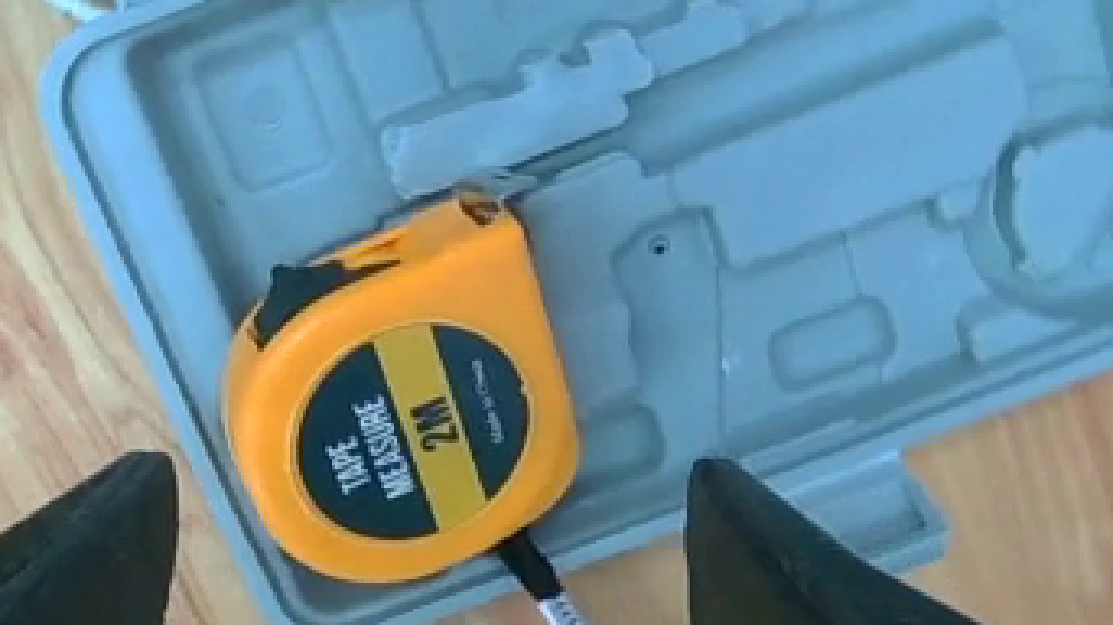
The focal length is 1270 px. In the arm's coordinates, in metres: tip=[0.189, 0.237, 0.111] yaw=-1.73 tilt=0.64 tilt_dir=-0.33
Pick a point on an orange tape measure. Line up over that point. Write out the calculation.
Orange tape measure: pixel (401, 424)
Where the gripper would land: (396, 361)
Offset right in the picture ≈ 0.001 m
Offset up in the picture ≈ -0.012 m
Picture right, in the arm's axes = (cos(yaw), sin(yaw)) = (cos(-1.73), sin(-1.73)) = (-0.159, -0.987)
Picture up, in the arm's axes = (-sin(yaw), cos(yaw)) = (0.987, -0.159)
Move = offset right × picture right + offset up × picture up = 0.001 × (-0.159, -0.987) + (-0.012) × (0.987, -0.159) = (-0.012, 0.001) m
Target = tip + move = (0.189, 0.237) + (-0.012, 0.001) = (0.177, 0.238) m
Length of the move = √((-0.012)² + 0.001²) = 0.012 m
Already lined up (within 0.02 m)? 0.012 < 0.02, so yes
